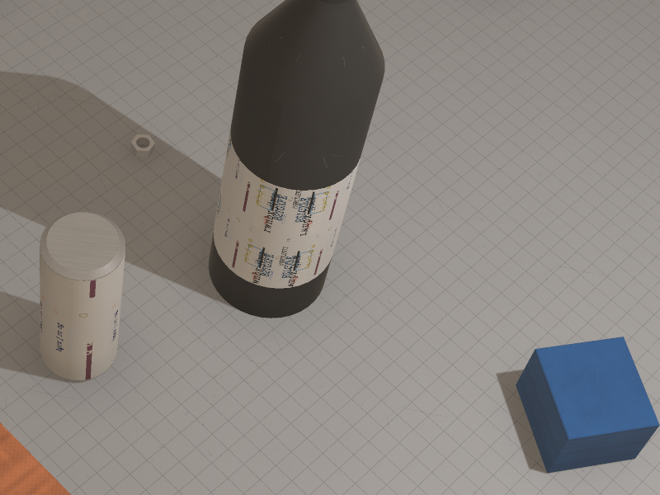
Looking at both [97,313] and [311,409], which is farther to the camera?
[311,409]

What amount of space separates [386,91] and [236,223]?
0.269 meters

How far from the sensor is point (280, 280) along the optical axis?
3.315 feet

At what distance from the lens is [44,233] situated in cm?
90.3

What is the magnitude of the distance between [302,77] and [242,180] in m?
0.112

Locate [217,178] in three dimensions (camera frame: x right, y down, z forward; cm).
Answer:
(-8.7, -5.3, 111.6)

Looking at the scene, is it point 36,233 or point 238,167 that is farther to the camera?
point 36,233

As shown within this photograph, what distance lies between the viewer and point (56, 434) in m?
0.970

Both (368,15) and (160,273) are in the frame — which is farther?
(368,15)

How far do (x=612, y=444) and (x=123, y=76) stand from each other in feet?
1.580

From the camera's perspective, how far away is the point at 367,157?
1152 mm

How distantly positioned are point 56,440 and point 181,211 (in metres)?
0.212

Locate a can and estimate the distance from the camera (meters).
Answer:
(80, 294), 0.902 meters

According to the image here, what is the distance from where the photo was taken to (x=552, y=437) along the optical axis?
3.273ft

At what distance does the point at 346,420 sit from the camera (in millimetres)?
1012

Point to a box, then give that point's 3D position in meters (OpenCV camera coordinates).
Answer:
(586, 404), at (0.176, 0.108, 0.989)

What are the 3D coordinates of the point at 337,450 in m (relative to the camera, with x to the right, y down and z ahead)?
(0.005, 0.140, 0.998)

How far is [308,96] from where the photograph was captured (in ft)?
2.814

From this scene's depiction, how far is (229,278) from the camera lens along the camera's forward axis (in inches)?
40.51
